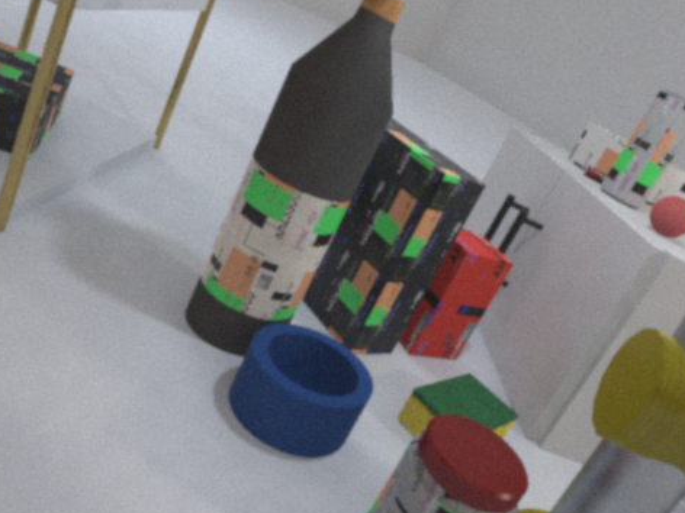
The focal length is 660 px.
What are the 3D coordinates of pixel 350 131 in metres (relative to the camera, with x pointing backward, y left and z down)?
(-0.494, -0.007, -0.094)

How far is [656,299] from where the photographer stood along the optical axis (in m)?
0.583

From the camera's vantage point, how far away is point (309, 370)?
1.839 ft

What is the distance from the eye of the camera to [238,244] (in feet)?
1.758

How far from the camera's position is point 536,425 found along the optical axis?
64.6 centimetres

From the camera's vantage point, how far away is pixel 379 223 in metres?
0.632

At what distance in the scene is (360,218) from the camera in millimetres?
652

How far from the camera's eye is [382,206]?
0.631 m

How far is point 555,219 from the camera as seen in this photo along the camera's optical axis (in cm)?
77.0

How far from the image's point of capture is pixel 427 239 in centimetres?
61.4
